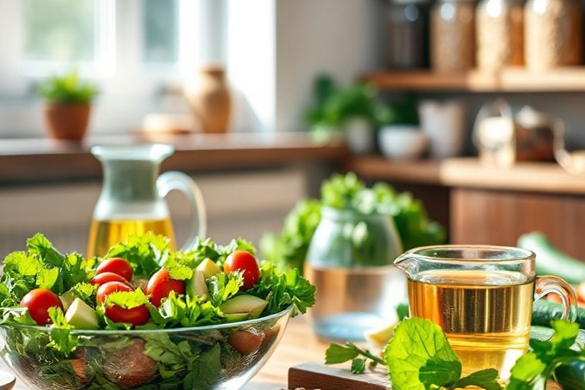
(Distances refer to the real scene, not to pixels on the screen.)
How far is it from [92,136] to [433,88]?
127cm

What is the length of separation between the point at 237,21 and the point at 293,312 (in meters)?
2.53

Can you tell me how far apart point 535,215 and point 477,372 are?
217 cm

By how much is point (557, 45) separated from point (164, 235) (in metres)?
2.05

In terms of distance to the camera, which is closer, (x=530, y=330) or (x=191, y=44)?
(x=530, y=330)

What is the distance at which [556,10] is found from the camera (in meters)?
3.11

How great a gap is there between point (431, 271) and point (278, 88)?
8.14 ft

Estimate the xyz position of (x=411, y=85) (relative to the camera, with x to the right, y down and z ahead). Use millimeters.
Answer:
(391, -359, 3527)

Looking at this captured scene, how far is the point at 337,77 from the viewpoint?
3.65 m

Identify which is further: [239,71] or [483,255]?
[239,71]

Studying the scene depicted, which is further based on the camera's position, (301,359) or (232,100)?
(232,100)

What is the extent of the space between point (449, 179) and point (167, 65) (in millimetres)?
977

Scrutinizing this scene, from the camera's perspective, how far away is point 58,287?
40.2 inches

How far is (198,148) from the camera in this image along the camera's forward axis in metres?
2.97

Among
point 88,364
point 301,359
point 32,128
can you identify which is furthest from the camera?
point 32,128

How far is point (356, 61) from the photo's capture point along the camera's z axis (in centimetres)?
373

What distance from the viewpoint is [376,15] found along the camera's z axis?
380cm

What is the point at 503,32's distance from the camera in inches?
129

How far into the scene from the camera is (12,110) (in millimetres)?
3013

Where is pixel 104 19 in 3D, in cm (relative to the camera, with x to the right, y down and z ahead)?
(-57, -53, 327)

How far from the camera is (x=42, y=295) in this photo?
3.19 ft

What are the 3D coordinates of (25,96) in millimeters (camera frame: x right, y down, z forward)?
(-767, -283, 3100)

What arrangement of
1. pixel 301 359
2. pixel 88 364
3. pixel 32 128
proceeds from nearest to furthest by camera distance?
pixel 88 364 → pixel 301 359 → pixel 32 128
